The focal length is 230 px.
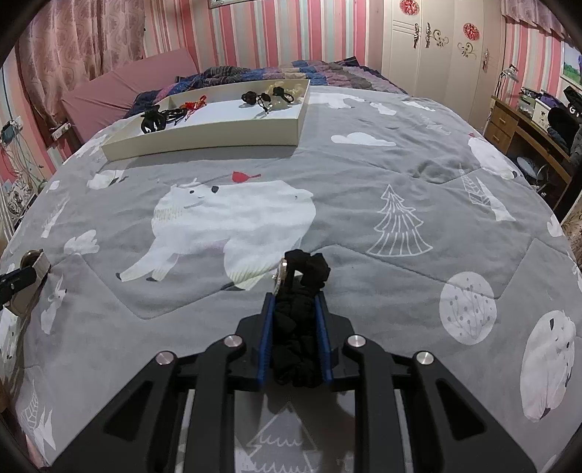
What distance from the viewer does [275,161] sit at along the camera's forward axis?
22.9 cm

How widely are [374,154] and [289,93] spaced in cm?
21.8

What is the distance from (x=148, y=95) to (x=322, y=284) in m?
1.995

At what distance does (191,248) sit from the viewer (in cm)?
15.9

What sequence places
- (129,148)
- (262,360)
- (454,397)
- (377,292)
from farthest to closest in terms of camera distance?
(129,148) > (377,292) > (262,360) > (454,397)

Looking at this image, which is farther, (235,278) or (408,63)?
(408,63)

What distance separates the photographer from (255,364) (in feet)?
0.226

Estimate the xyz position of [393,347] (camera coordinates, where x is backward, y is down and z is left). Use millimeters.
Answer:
(-108, 62, -57)

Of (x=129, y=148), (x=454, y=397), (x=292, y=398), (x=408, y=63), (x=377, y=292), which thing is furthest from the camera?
(x=408, y=63)

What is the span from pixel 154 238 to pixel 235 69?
1.905m

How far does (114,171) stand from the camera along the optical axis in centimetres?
25.9

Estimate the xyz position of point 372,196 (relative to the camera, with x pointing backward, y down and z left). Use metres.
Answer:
(-0.187, -0.035, -0.071)

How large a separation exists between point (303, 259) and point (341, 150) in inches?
6.58

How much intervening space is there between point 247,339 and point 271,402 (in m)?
0.046

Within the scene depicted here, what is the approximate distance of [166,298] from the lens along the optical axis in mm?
133

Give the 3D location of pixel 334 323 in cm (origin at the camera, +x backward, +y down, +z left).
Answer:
(-9.1, 3.7, -1.8)

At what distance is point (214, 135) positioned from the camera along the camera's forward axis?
0.246 meters

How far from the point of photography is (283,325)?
0.100 meters

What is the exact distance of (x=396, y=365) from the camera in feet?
0.215

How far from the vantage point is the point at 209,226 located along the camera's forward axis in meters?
0.173

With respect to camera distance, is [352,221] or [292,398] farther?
[352,221]

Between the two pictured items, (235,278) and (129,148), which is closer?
(235,278)

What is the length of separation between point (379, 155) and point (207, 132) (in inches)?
8.04
